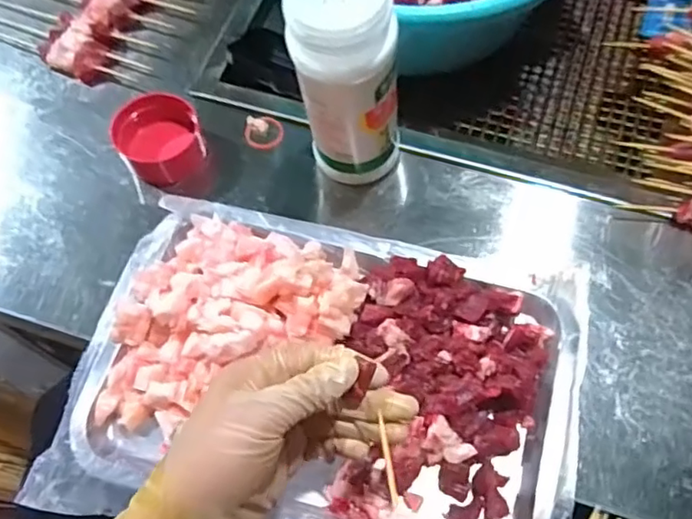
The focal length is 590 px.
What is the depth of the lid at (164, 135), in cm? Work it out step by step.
Edge pixels: (111, 141), (204, 141)
Physical size ≈ 7.4 cm
Apparent size = 204 - 111 = 93 px
Distance from the camera = focal length * physical size / apparent size = 590 * 7.4 / 93 = 46.9 cm
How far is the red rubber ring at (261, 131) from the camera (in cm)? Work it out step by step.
Edge pixels: (243, 133), (283, 133)
Physical size ≈ 3.3 cm
Apparent size = 283 - 243 = 40 px
Distance from the camera = focal length * physical size / apparent size = 590 * 3.3 / 40 = 48.7 cm
